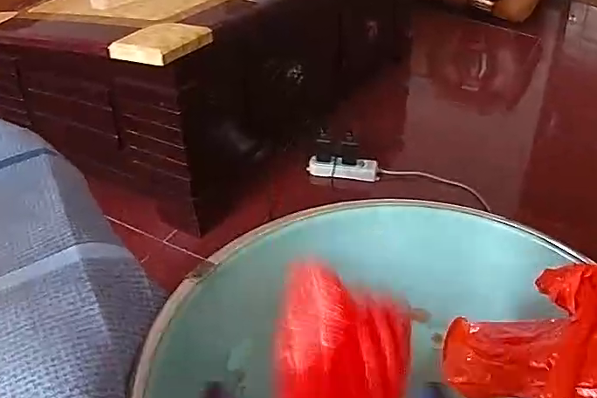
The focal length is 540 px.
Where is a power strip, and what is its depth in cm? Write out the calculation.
Position in the image: (363, 172)
Endpoints: (307, 166), (378, 171)
Size in the image = sqrt((378 - 307)^2 + (171 - 166)^2) = 71 px
Physical size: about 17.7 cm
Distance from the camera = focal length * physical size / size in the image = 540 * 17.7 / 71 = 134.6 cm
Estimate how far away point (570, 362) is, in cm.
13.6
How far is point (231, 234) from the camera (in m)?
1.167
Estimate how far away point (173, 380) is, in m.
0.196
